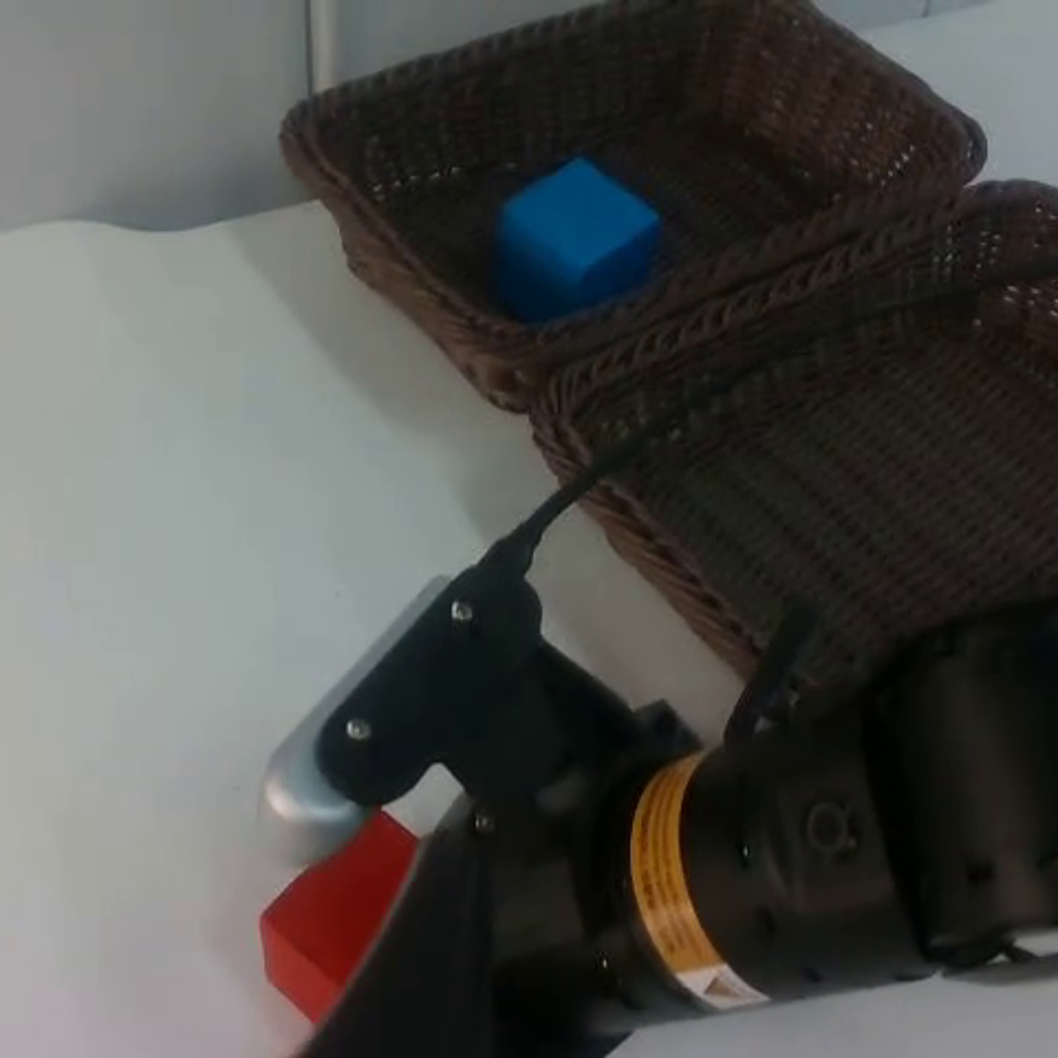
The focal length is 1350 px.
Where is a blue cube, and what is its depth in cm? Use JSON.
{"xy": [576, 236], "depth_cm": 57.2}
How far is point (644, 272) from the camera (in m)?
0.596
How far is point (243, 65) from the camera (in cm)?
65.0
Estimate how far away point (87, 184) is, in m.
0.658
